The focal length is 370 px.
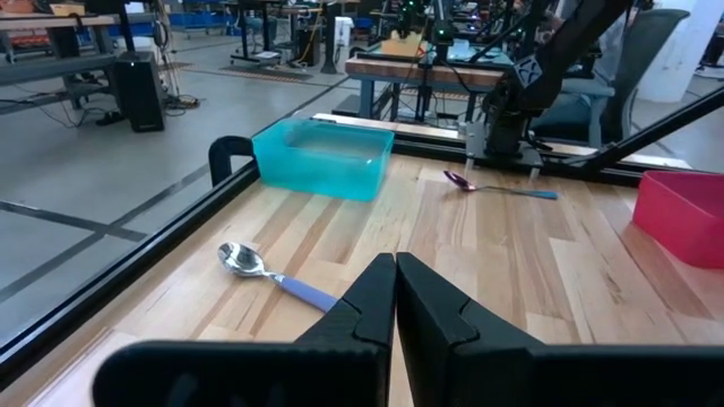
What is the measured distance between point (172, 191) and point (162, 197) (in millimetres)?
75

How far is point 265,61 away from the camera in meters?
5.179

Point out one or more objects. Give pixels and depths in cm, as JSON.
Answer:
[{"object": "teal plastic tray", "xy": [322, 156], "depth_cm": 49.6}, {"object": "purple spoon", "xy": [498, 187], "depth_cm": 57.3}]

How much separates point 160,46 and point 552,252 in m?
4.650

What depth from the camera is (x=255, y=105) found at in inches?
150.93

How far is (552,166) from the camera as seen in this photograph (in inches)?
24.15

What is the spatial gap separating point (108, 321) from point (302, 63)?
547.4 cm

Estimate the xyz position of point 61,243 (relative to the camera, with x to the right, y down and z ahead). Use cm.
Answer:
(-142.5, 17.3, 170.5)

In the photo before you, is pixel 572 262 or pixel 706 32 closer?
pixel 572 262

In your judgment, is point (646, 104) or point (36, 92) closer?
point (36, 92)

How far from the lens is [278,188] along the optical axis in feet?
1.749

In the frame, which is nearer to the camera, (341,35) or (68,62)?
(68,62)

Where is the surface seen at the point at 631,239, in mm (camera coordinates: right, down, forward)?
(340, 41, 461)

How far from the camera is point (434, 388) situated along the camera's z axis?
69 millimetres

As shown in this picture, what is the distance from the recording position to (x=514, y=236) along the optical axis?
0.454 meters

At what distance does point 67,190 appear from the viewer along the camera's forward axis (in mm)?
2141

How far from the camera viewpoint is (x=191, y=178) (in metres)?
2.357

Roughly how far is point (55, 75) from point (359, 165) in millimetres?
3555
